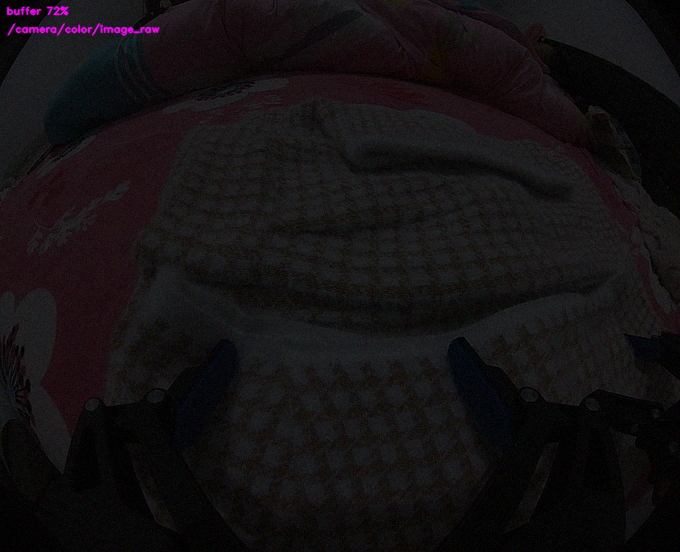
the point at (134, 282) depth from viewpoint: 4.9 in
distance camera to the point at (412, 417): 3.4 in
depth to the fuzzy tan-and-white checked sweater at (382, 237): 5.2 in
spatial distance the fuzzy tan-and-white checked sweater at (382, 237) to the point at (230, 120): 11.4 in
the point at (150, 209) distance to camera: 6.4 in
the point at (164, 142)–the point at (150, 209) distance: 5.9 in
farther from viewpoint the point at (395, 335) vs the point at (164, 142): The point at (164, 142)
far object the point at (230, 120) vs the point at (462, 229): The point at (230, 120)
